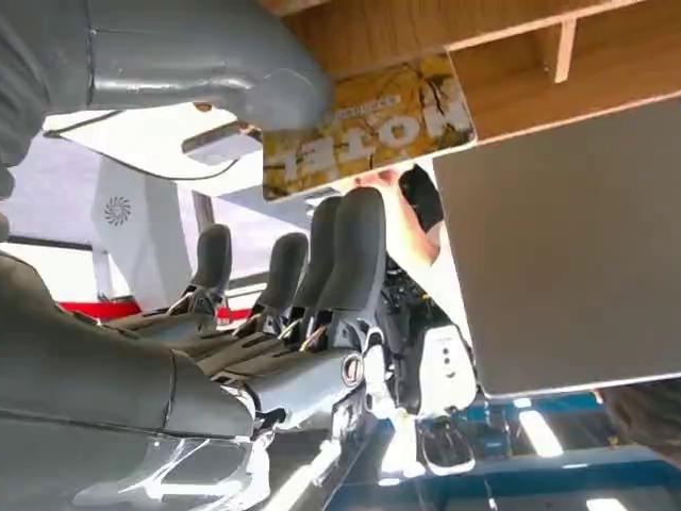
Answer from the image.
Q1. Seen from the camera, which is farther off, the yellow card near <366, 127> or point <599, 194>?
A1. point <599, 194>

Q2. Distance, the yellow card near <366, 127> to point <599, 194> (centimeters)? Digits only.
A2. 19.1

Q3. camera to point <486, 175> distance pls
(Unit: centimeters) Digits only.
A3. 27.4

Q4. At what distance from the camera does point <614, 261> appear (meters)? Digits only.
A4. 0.240

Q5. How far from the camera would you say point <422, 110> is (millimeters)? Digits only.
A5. 116

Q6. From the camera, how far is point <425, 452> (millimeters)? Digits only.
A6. 2100

